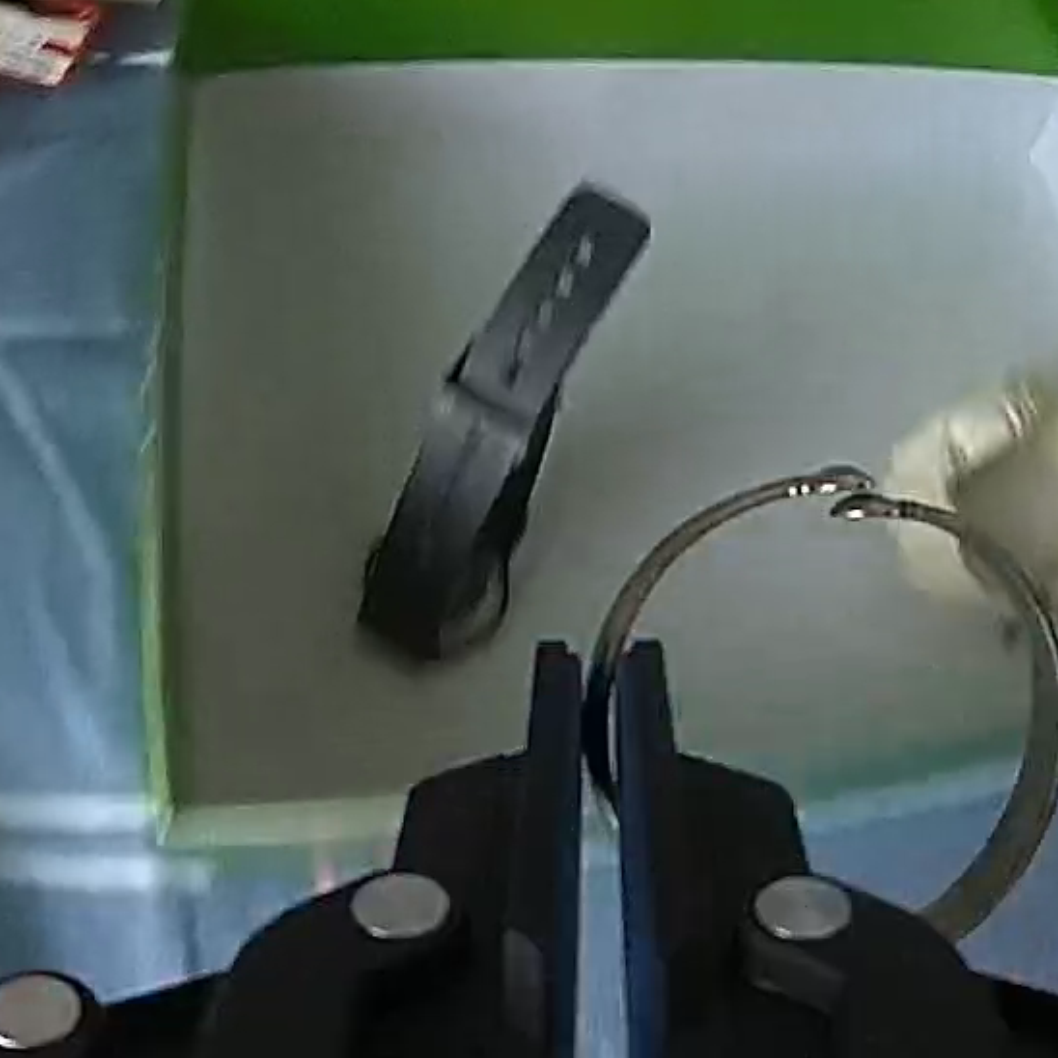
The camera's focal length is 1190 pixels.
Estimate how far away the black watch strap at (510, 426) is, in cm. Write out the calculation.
Physical span ≈ 2.3 cm
Edges: (437, 396), (550, 443)
Span in pixels = √((550 - 437)² + (443 - 396)²) = 122 px
Distance = focal length × physical span / span in pixels = 1190 × 2.3 / 122 = 22.4 cm
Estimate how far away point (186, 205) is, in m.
0.268
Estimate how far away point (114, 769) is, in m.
0.238
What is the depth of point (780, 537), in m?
0.292
